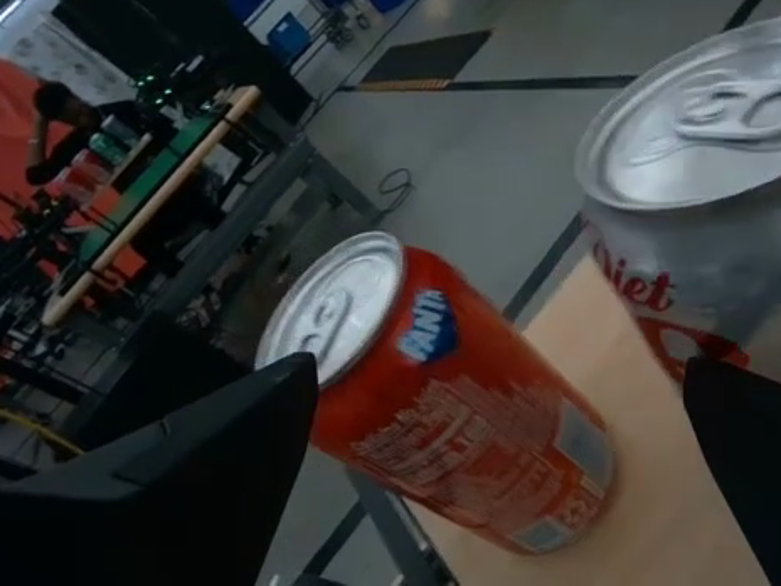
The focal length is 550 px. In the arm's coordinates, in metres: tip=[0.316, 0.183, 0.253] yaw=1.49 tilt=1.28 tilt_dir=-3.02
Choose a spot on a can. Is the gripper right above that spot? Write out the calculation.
Can: pixel (451, 416)
Going straight down, the gripper lands at: (688, 571)
Error right in the image ≈ -0.027 m
Error up in the image ≈ 0.015 m
Image right, in the arm's axes = (cos(yaw), sin(yaw)) = (cos(1.49), sin(1.49)) = (0.081, 0.997)
Image up, in the arm's axes = (-sin(yaw), cos(yaw)) = (-0.997, 0.081)
Move = error right · image right + error up · image up = -0.027 · (0.081, 0.997) + 0.015 · (-0.997, 0.081) = (-0.017, -0.026) m
New position = tip + move = (0.316, 0.183) + (-0.017, -0.026) = (0.299, 0.157) m
Distance to move = √((-0.017)² + (-0.026)²) = 0.031 m
Lined up (within 0.02 m)? 0.031 ≥ 0.02, so no
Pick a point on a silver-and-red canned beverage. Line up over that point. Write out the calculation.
Silver-and-red canned beverage: pixel (766, 172)
Going straight down, the gripper lands at: (688, 571)
Error right in the image ≈ 0.057 m
Error up in the image ≈ 0.005 m
Image right, in the arm's axes = (cos(yaw), sin(yaw)) = (cos(1.49), sin(1.49)) = (0.081, 0.997)
Image up, in the arm's axes = (-sin(yaw), cos(yaw)) = (-0.997, 0.081)
Move = error right · image right + error up · image up = 0.057 · (0.081, 0.997) + 0.005 · (-0.997, 0.081) = (0.000, 0.057) m
New position = tip + move = (0.316, 0.183) + (0.000, 0.057) = (0.316, 0.240) m
Distance to move = √(0.000² + 0.057²) = 0.057 m
Lined up before the move (within 0.02 m)? 0.057 ≥ 0.02, so no
